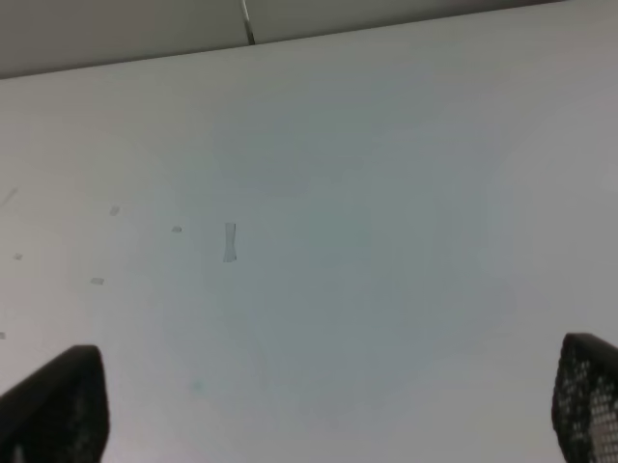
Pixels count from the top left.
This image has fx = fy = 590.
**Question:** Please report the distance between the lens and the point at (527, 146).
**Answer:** Somewhere near 51.9 centimeters.

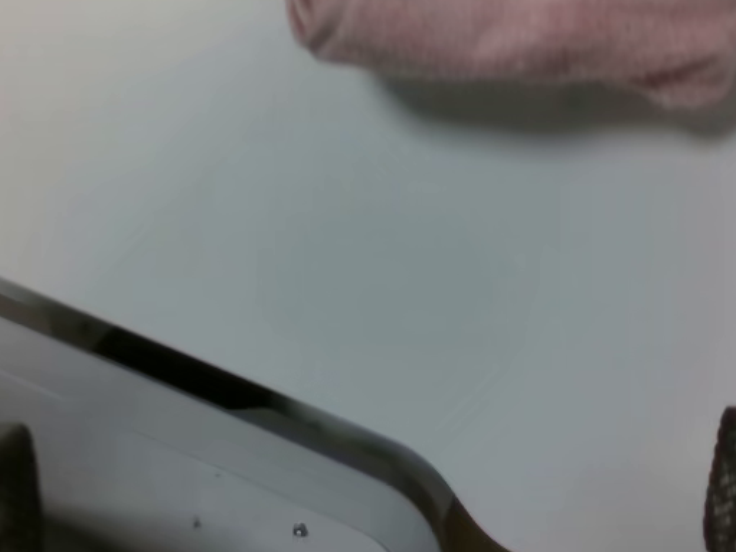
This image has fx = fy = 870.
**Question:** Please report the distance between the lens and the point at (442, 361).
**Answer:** Somewhere near 36.6 centimeters.

